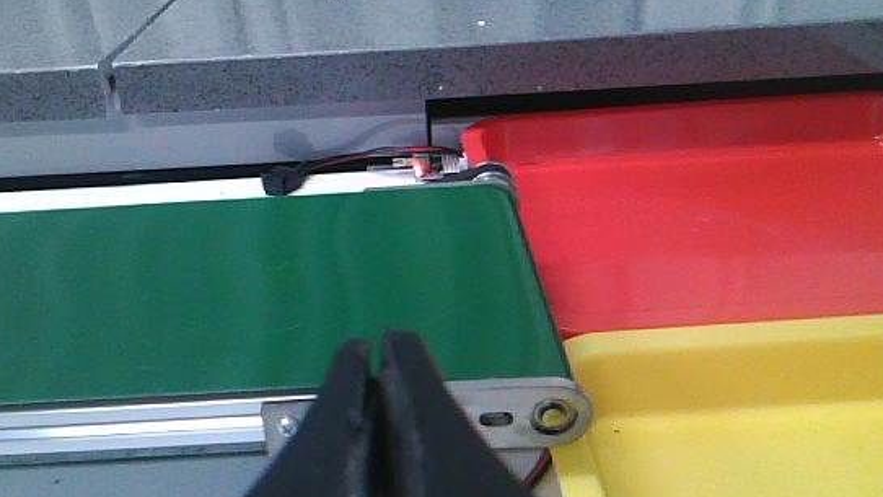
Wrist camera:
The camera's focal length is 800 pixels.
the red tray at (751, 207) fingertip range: 17.6 in
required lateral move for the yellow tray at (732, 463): right
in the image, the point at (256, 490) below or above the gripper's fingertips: below
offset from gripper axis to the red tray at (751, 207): right: 9.3 in / down: 4.7 in
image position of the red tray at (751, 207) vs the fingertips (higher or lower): higher
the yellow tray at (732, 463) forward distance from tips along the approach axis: 6.2 in
